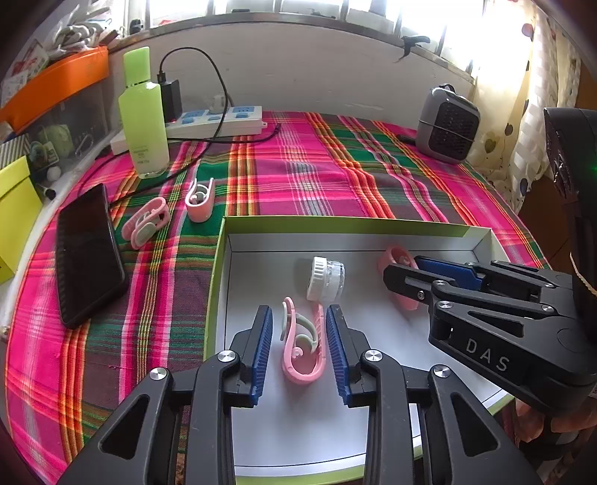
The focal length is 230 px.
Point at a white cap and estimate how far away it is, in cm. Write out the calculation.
Location: (325, 278)
Endpoints: (321, 303), (330, 260)
Span in pixels = sqrt((330 - 321)**2 + (303 - 260)**2) = 44 px
Real span ~ 2.7 cm
Distance = focal length * real span / span in pixels = 230 * 2.7 / 44 = 14.1 cm
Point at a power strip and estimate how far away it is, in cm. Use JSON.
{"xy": [242, 128], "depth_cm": 28.6}
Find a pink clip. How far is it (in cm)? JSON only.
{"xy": [302, 347], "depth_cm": 11.7}
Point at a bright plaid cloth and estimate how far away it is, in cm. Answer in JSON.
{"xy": [306, 179], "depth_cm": 23.3}
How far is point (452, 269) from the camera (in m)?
0.129
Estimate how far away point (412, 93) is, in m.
0.431
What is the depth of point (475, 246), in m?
0.186
